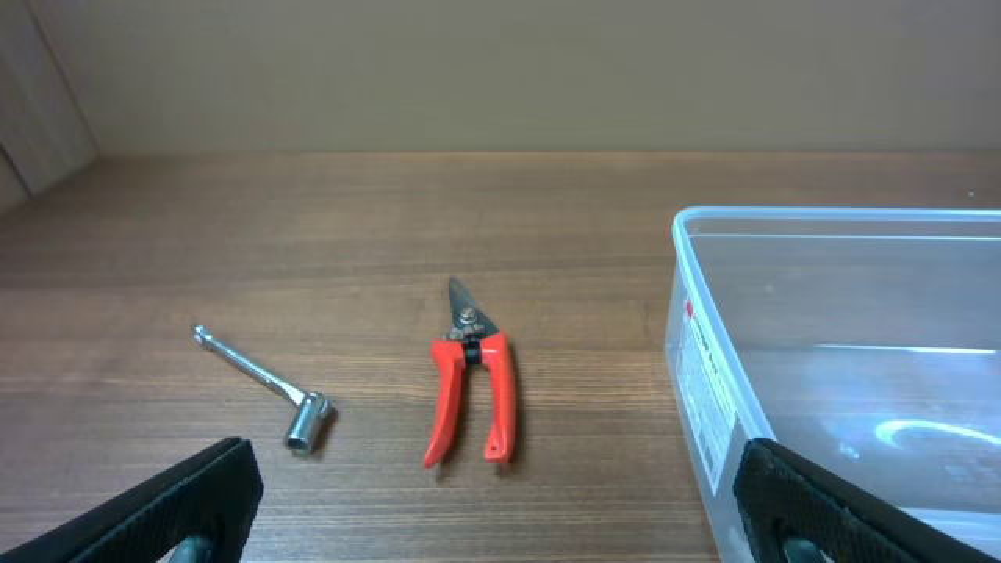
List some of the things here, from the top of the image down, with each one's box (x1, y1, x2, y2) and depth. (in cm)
1. clear plastic bin: [665, 208, 1001, 561]; 33.3 cm
2. red pruning shears: [424, 277, 516, 468]; 34.5 cm
3. silver socket wrench: [192, 325, 333, 455]; 29.7 cm

